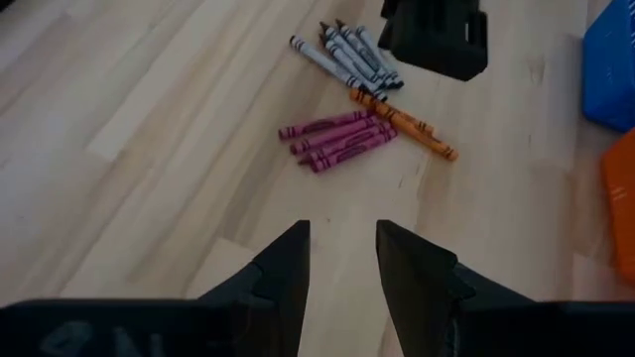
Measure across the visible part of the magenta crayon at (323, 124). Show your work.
Actual span ≈ 8.8 cm
Edges: (278, 135), (373, 112)
Span in pixels = sqrt((373 - 278)^2 + (135 - 112)^2) = 98 px
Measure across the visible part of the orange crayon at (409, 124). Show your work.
Actual span ≈ 10.8 cm
Edges: (353, 89), (457, 154)
Span in pixels = sqrt((457 - 353)^2 + (154 - 89)^2) = 123 px
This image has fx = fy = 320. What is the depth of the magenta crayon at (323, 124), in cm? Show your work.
Distance = focal length * actual span / span in pixels = 320 * 8.8 / 98 = 28.7 cm
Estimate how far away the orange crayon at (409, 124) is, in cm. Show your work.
Distance = focal length * actual span / span in pixels = 320 * 10.8 / 123 = 28.1 cm
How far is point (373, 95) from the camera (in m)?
0.293
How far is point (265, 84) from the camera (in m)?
0.284
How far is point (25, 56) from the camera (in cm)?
25.7
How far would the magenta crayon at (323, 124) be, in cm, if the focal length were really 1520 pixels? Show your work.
Distance = focal length * actual span / span in pixels = 1520 * 8.8 / 98 = 136.5 cm
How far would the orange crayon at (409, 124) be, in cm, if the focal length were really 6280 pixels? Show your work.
Distance = focal length * actual span / span in pixels = 6280 * 10.8 / 123 = 551.4 cm
